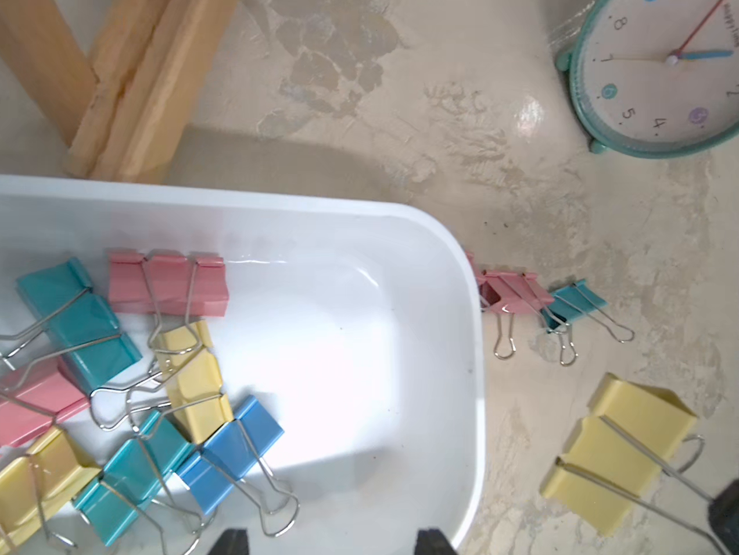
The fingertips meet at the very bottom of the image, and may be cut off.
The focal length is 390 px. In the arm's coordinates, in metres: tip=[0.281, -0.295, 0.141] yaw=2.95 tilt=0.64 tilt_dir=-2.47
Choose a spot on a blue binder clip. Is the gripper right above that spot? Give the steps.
Blue binder clip: at (215, 471)
Spot straight below the gripper: (239, 436)
Offset right in the image: about -0.011 m
Offset up in the image: about -0.014 m
Image right, in the arm's axes = (cos(yaw), sin(yaw)) = (cos(2.95), sin(2.95)) = (-0.982, 0.190)
Image up, in the arm's axes = (-sin(yaw), cos(yaw)) = (-0.190, -0.982)
Move = offset right * image right + offset up * image up = -0.011 * (-0.982, 0.190) + (-0.014) * (-0.190, -0.982) = (0.013, 0.012) m
Target = tip + move = (0.281, -0.295) + (0.013, 0.012) = (0.294, -0.283) m
Distance to move = sqrt(0.013^2 + 0.012^2) = 0.018 m
Lined up (within 0.02 m)? 0.018 < 0.02, so yes
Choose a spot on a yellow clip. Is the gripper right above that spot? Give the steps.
Yellow clip: at (64, 471)
Spot straight below the gripper: (239, 436)
Offset right in the image: about -0.071 m
Offset up in the image: about -0.005 m
Image right, in the arm's axes = (cos(yaw), sin(yaw)) = (cos(2.95), sin(2.95)) = (-0.982, 0.190)
Image up, in the arm's axes = (-sin(yaw), cos(yaw)) = (-0.190, -0.982)
Move = offset right * image right + offset up * image up = -0.071 * (-0.982, 0.190) + (-0.005) * (-0.190, -0.982) = (0.071, -0.009) m
Target = tip + move = (0.281, -0.295) + (0.071, -0.009) = (0.352, -0.304) m
Distance to move = sqrt(0.071^2 + (-0.009)^2) = 0.072 m
Lined up (within 0.02 m)? 0.072 >= 0.02, so no
